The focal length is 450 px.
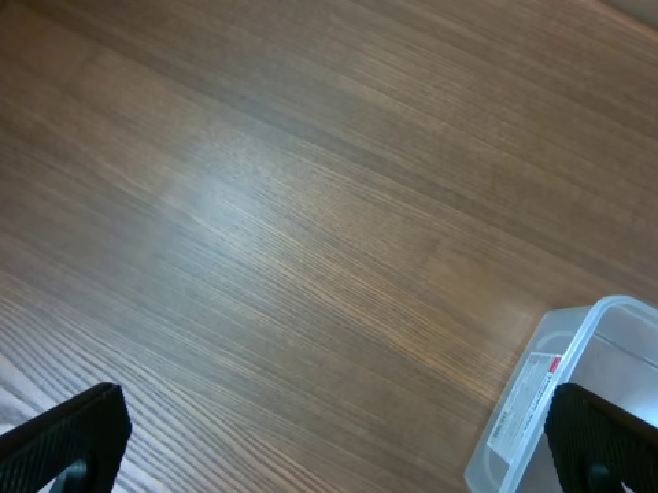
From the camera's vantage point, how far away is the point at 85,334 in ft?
1.27

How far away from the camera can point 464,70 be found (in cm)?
41.2

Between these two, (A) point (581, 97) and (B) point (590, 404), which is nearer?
(B) point (590, 404)

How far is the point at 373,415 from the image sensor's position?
370mm

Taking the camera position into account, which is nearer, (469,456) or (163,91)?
(469,456)

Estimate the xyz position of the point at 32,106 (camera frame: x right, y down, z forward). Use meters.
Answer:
(-0.277, -0.131, 0.421)

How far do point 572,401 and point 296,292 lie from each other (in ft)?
1.02

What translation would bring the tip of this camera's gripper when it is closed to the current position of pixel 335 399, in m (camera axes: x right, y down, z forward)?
(0.004, 0.094, 0.278)

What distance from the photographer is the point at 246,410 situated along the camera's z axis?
1.227 feet

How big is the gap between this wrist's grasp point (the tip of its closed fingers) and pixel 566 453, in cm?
4.7

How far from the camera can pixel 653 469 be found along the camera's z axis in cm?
6.3

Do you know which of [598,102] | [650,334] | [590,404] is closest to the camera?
[590,404]

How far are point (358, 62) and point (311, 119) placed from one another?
2.83 inches

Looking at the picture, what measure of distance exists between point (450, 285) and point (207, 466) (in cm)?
25.4

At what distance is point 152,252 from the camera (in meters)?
0.40

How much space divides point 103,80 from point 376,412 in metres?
0.39

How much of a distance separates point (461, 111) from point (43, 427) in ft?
1.33

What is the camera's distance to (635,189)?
39.1 cm

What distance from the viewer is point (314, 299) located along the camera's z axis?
38.6cm

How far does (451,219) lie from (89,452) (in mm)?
351

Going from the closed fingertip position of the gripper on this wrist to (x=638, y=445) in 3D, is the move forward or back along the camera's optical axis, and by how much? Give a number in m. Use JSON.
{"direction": "back", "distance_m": 0.029}

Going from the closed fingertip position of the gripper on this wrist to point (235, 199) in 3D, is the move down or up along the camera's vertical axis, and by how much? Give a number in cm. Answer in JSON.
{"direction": "up", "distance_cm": 7.6}

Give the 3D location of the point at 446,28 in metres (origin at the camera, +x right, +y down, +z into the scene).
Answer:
(0.112, -0.208, 0.419)

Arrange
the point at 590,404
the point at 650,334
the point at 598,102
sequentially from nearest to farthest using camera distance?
the point at 590,404 → the point at 650,334 → the point at 598,102

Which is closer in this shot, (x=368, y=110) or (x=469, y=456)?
(x=469, y=456)

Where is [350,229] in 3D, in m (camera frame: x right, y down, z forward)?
(0.019, -0.015, 0.394)

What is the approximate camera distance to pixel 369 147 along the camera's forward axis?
404 mm
